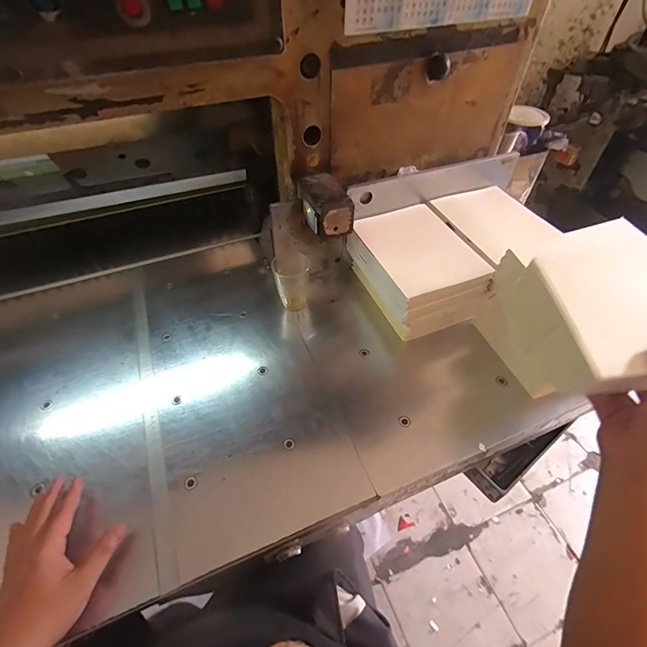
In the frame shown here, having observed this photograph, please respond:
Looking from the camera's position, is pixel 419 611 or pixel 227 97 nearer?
pixel 227 97

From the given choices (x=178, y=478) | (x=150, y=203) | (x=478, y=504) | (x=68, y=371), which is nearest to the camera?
(x=178, y=478)

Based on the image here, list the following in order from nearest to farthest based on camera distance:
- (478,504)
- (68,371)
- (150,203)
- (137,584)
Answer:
(137,584) < (68,371) < (150,203) < (478,504)

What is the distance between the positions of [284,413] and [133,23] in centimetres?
49.5

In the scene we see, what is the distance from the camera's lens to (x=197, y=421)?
21.12 inches

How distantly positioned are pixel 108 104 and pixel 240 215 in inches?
16.43

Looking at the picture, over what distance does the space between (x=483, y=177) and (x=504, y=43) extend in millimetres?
206

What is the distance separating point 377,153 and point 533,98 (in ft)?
6.103

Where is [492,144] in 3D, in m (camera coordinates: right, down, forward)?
(0.325, -0.346, 0.690)

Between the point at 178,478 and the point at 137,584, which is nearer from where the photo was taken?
the point at 137,584

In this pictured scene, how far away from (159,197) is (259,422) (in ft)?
1.513

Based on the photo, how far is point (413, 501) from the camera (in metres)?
1.199

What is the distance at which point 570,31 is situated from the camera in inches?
68.10

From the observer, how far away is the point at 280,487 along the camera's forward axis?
27.43 inches

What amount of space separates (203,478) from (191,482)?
16mm

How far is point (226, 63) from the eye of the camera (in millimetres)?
443

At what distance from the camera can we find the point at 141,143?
552 mm

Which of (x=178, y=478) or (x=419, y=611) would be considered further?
(x=419, y=611)

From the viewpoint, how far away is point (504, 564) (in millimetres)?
1071

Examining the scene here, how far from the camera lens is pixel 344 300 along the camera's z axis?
815 millimetres

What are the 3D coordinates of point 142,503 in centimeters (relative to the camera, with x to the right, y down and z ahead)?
(-23.5, 23.3, 46.3)

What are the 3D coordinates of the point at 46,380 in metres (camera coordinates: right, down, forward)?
(-0.447, 0.093, 0.578)

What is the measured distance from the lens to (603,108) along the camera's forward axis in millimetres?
1267
